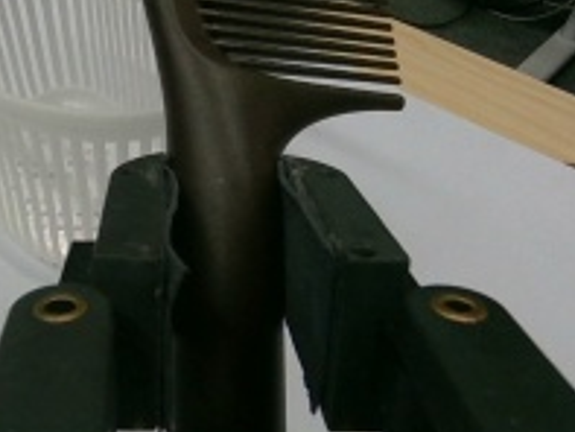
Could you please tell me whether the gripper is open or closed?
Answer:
Partly open, around a handle.
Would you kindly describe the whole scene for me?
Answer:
A dark brown comb with long teeth stands upright with its handle between two dark gripper jaws, each with a brass-coloured ring near the bottom of the view. Behind it is a pale surface, with a white slatted plastic basket on the left and a light wooden piece on the right. The background at the top right is dark and cluttered.
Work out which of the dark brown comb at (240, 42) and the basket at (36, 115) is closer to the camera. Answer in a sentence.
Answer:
Looking at the dark brown comb at (240, 42) and the basket at (36, 115), the camera sits closer to the dark brown comb.
